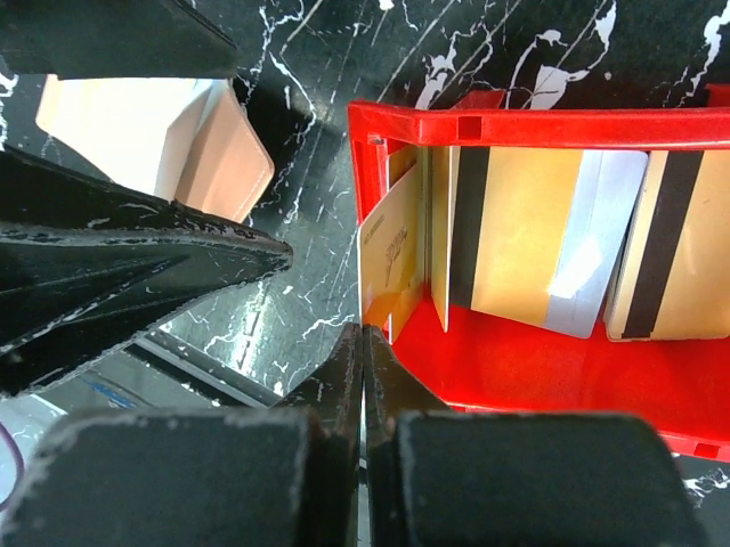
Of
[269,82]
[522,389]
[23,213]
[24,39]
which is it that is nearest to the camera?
[23,213]

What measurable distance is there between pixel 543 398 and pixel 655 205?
8.6cm

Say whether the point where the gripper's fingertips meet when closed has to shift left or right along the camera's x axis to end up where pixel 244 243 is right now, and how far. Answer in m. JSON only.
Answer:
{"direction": "left", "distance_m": 0.031}

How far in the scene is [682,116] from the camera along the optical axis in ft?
0.380

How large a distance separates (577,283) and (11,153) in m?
0.193

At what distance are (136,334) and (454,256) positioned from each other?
14.2cm

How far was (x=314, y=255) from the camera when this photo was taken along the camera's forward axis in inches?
10.43

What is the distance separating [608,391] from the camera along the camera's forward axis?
0.593ft

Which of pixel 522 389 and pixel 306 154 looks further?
pixel 306 154

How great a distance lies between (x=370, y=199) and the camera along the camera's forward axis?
0.648 feet

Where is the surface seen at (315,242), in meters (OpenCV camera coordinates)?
(-0.031, -0.021, 0.260)

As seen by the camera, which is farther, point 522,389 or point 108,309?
point 522,389

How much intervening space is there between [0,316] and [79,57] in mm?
104

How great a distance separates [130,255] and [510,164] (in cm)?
14.6

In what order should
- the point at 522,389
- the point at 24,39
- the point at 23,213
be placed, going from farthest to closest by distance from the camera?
the point at 522,389 → the point at 24,39 → the point at 23,213

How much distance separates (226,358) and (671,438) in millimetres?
273

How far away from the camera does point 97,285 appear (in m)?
0.103

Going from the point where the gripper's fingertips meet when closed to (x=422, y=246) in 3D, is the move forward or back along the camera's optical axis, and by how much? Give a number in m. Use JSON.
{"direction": "forward", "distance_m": 0.072}

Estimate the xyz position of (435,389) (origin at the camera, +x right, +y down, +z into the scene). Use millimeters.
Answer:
(28, 47, 189)

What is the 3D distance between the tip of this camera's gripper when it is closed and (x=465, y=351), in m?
0.075

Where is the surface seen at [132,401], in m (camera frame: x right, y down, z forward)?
(-0.206, 0.108, 0.386)

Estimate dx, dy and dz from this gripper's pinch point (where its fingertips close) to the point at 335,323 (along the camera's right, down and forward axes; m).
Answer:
(-0.019, 0.009, 0.134)

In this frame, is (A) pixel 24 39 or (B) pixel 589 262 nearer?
(A) pixel 24 39

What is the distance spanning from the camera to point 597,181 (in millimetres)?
173

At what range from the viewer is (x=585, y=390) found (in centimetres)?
18.2

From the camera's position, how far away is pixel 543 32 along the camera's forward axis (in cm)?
18.2

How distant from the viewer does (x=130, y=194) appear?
9.3cm
